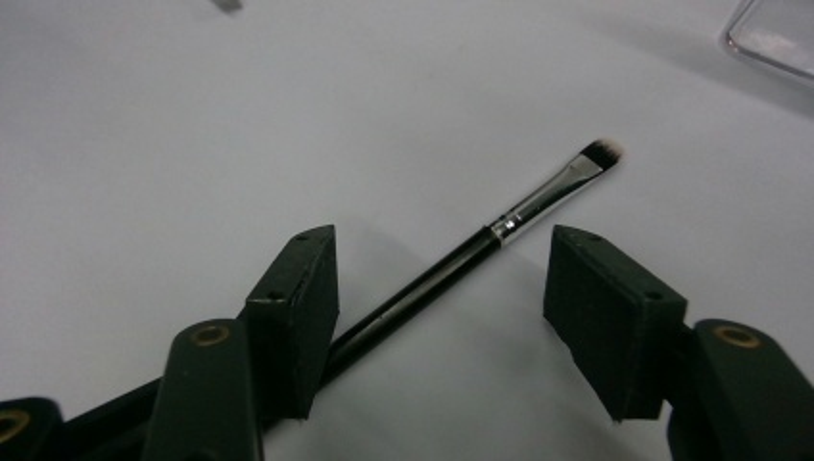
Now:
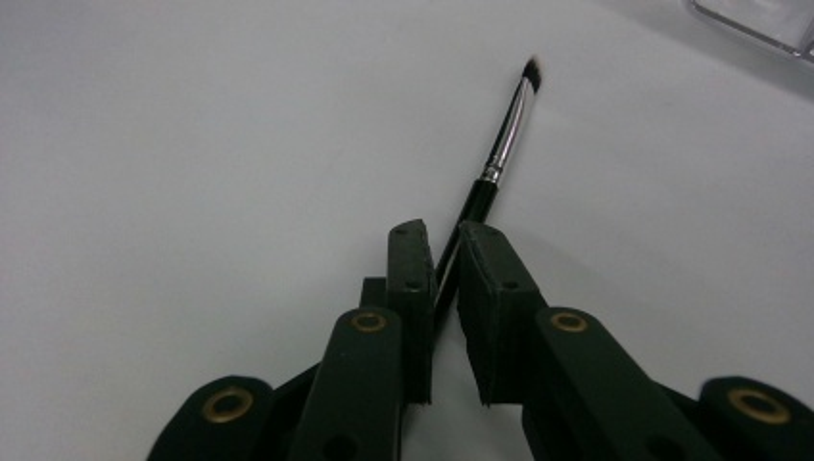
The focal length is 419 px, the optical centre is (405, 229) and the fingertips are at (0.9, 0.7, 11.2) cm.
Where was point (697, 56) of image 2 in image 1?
[744, 98]
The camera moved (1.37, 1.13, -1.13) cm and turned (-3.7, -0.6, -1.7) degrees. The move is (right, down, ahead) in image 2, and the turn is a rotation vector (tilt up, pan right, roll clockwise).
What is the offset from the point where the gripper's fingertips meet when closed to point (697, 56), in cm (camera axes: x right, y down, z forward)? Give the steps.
Same point in image 1: (744, 98)
Lens distortion: small
Without the rotation = (744, 98) rotated by (3.7, 0.6, 1.7) degrees = (763, 77)
Parallax in x = 763 − 697 = 66 px
Pixels from centre = 763 − 405 = 358 px
Depth = (focal length × move right − pixels from centre × move ahead) / parallax = (419 × 1.37 − 358 × (-1.13)) / 66 = (574.03 − (-404.54)) / 66 = 978.57 / 66 = 14.8 cm
Right of the camera = (x − centre x) × depth / focal length = (697 − 405) × 14.8 / 419 = 10.3 cm
Down from the camera = (y − centre y) × depth / focal length = (56 − 229) × 14.8 / 419 = -6.1 cm
From the fingertips = (right, down, depth) − fingertips = (10.3, -6.1, 14.8) − (0.9, 0.7, 11.2) = (9.4, -6.8, 3.6) cm
Between the fingers? no
